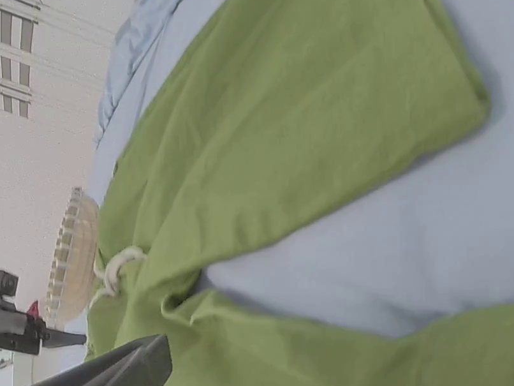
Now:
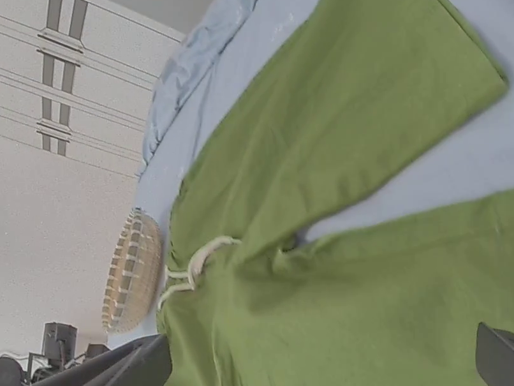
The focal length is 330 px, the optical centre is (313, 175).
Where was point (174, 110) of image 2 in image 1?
[127, 75]
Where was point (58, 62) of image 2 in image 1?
[15, 20]
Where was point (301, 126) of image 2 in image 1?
[216, 122]
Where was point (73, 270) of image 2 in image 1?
[39, 236]
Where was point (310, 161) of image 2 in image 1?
[213, 177]
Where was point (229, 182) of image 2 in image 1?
[148, 177]
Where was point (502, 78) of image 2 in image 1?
[480, 97]
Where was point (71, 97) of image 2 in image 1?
[29, 56]
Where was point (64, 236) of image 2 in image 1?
[28, 201]
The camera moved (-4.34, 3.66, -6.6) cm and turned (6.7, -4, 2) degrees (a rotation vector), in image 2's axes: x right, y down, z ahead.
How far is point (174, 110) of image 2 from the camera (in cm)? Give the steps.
Match in image 1: (127, 75)
Lens distortion: too large to triangulate
Depth by eye ≈ 97.0 cm
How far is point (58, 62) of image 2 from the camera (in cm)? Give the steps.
Match in image 1: (15, 20)
Lens distortion: too large to triangulate
Depth by eye ≈ 136.8 cm
